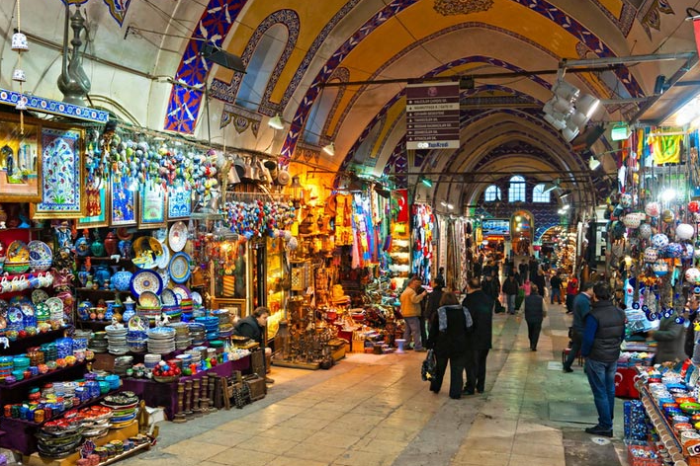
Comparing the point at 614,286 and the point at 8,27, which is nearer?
the point at 8,27

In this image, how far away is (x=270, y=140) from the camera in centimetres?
923

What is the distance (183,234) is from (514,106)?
11891 millimetres

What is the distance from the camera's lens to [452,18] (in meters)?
10.3

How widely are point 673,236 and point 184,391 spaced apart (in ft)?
16.7

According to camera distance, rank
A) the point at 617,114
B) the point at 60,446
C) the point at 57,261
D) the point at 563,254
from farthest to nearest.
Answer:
the point at 563,254
the point at 617,114
the point at 57,261
the point at 60,446

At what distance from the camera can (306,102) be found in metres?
9.71

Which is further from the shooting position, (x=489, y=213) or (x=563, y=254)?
(x=489, y=213)

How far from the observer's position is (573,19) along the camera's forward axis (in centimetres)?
828

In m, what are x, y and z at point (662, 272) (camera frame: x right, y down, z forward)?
(3.04, 0.39, 5.97)

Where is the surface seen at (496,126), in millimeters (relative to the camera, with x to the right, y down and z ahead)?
(5105, -3693, 21386)

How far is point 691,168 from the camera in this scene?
546 centimetres

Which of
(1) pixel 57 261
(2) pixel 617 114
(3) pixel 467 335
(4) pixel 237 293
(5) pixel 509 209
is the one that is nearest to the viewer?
(1) pixel 57 261

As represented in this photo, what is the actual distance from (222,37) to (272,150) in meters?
2.41

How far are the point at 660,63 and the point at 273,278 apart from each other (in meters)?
6.05

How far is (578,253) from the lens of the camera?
54.3 ft

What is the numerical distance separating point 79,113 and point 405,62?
24.6 ft

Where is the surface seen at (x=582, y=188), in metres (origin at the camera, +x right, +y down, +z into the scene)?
(8.40, -1.61, 22.20)

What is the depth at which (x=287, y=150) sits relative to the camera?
32.4 ft

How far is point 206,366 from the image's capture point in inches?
252

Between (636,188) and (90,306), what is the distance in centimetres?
649

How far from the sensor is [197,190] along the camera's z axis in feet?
22.5

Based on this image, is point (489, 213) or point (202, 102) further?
point (489, 213)
